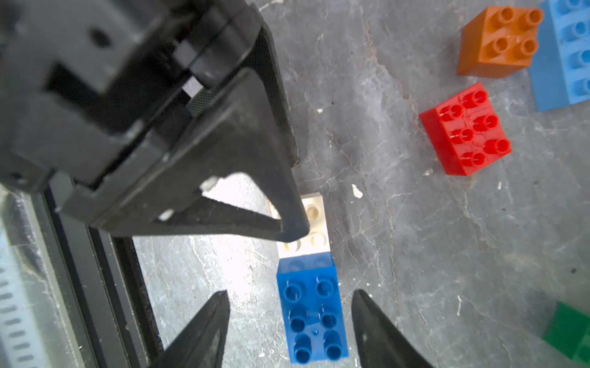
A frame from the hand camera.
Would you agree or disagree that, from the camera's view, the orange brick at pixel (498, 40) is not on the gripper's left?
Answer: agree
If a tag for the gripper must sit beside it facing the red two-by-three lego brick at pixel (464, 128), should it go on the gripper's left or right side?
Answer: right
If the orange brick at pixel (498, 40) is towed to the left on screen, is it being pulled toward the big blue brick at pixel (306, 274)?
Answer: yes
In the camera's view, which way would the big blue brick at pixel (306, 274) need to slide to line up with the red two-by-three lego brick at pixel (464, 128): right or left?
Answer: right
